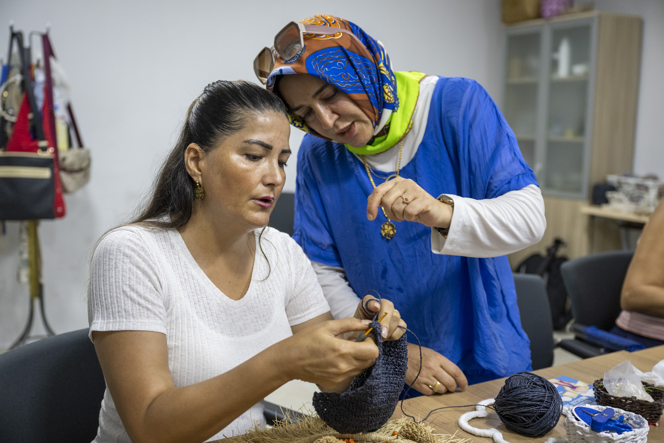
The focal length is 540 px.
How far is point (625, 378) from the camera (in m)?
1.105
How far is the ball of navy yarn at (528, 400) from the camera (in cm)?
104.6
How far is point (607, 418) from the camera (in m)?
0.953
